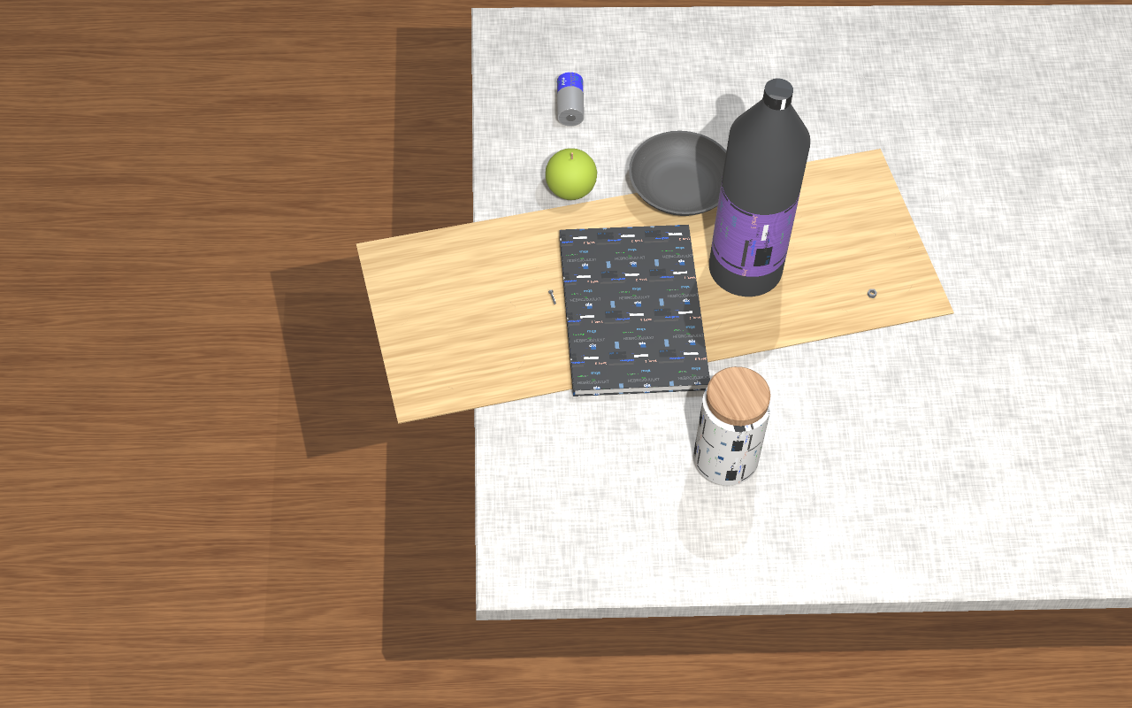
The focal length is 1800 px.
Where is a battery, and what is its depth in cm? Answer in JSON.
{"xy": [570, 99], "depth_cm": 223.2}
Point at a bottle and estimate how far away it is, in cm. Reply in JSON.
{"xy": [759, 194], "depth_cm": 195.4}
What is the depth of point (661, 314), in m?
2.078
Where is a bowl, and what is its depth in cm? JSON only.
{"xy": [678, 173], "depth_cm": 220.7}
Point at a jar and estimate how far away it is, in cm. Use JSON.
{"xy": [732, 426], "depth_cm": 187.2}
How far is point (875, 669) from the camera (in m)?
2.734
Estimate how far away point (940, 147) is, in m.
2.249
